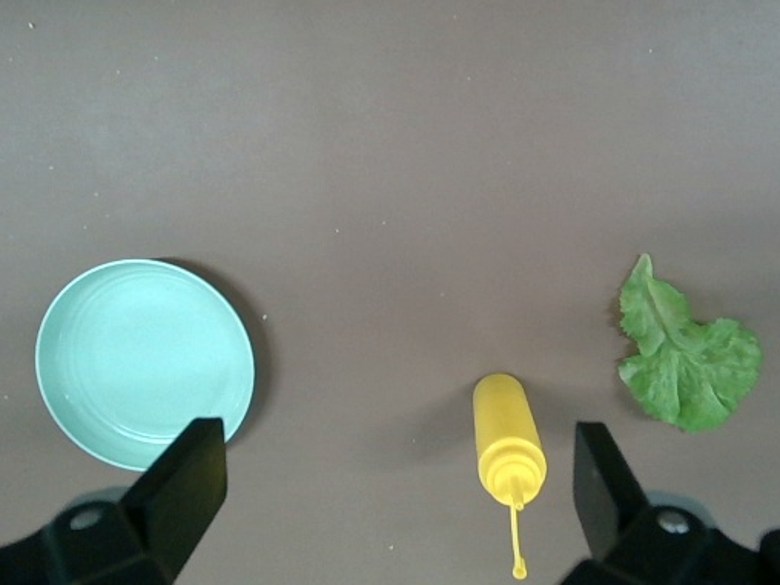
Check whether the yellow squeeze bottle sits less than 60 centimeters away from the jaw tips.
Yes.
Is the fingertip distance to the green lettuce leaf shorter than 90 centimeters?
Yes.
